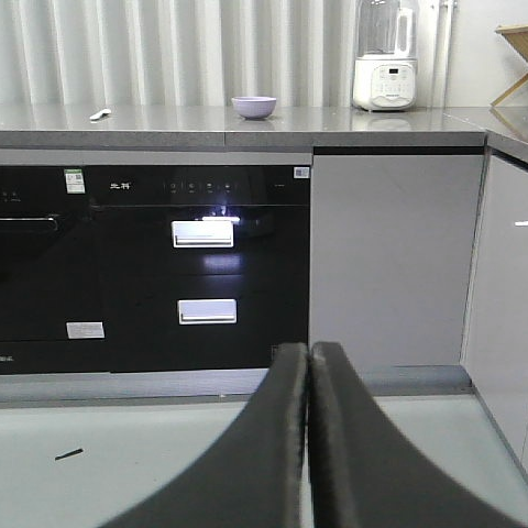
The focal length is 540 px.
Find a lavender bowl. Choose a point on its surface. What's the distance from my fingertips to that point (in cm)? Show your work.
Where the fingertips would meet: at (312, 382), depth ≈ 12.0 cm
Lavender bowl: at (251, 107), depth ≈ 156.3 cm
Ahead = object depth - fingertip depth = 156.3 - 12.0 = 144.3 cm
Right of the fingertips ≈ -17.3 cm
Down from the fingertips ≈ -42.8 cm
Straight-line distance = √(ahead² + right² + down²) = √(144.3² + (-17.3)² + (-42.8)²) = 151.5 cm
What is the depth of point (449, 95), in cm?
201.0
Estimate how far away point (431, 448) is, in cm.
147.6
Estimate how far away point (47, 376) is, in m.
1.622
